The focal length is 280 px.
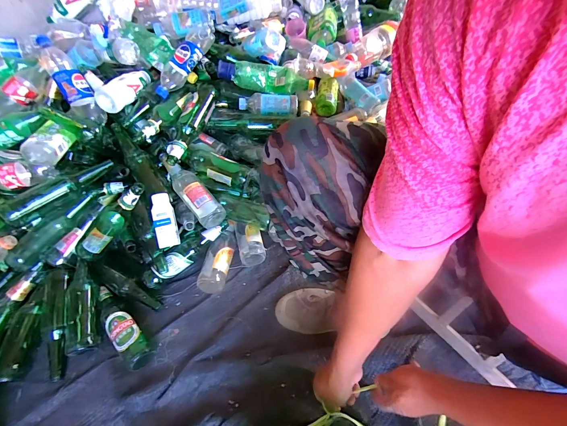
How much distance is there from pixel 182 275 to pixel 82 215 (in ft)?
0.99

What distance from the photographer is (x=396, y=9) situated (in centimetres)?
103.6

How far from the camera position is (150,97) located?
77.9cm

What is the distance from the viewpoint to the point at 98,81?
76.9 cm

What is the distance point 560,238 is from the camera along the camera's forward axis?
184 millimetres

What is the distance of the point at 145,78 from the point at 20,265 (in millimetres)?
582

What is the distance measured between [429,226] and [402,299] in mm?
136

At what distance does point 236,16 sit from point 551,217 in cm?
97.4

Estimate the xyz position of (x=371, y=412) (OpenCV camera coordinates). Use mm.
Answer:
(188, 423, 595)

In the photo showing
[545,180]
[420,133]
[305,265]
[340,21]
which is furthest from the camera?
[340,21]

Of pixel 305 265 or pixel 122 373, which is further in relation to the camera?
pixel 122 373

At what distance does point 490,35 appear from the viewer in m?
0.15

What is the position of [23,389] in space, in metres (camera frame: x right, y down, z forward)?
(-0.596, 0.404, 0.643)

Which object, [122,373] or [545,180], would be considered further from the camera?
[122,373]

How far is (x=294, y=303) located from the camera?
2.232 ft

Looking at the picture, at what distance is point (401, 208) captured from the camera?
0.27m

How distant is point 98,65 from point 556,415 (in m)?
1.12

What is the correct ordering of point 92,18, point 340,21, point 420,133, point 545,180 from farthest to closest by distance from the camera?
point 340,21
point 92,18
point 420,133
point 545,180

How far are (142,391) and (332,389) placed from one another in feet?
1.41

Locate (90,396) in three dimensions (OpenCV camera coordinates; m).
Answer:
(-0.428, 0.405, 0.620)

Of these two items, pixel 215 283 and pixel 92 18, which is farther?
pixel 92 18

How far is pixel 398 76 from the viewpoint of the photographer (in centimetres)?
21.2

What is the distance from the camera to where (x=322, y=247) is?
0.43 m
